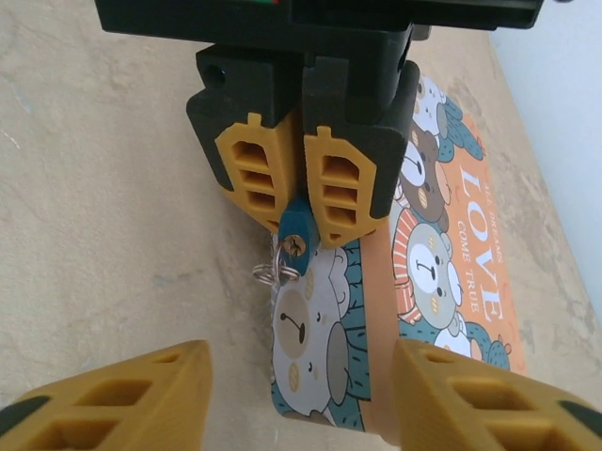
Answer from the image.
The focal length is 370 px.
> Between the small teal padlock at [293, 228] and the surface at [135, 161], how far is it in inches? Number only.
4
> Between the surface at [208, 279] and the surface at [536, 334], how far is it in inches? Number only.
14
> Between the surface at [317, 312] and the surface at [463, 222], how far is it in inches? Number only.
4
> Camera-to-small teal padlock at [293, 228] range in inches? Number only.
5
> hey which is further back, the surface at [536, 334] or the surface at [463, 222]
surface at [536, 334]
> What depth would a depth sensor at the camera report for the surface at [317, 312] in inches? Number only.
6
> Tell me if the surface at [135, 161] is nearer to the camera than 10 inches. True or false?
True.
